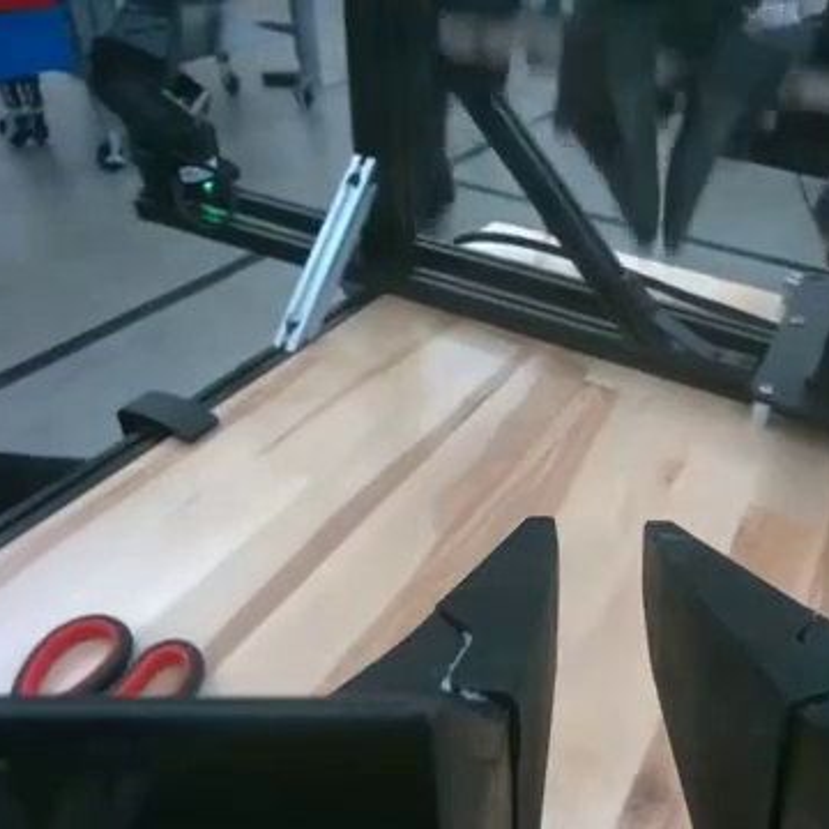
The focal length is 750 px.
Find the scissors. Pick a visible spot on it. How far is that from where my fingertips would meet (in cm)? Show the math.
Where the fingertips would meet: at (601, 545), depth ≈ 10.9 cm
Scissors: at (125, 675), depth ≈ 30.7 cm
Forward = object depth − fingertip depth = 30.7 − 10.9 = 19.8 cm
Right of the fingertips ≈ -17.8 cm
Down from the fingertips ≈ 8.8 cm
Straight-line distance = √(forward² + right² + down²) = √(19.8² + (-17.8)² + 8.8²) = 28.0 cm
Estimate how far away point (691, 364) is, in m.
0.514
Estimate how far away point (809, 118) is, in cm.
30.0
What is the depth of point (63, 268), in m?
2.383
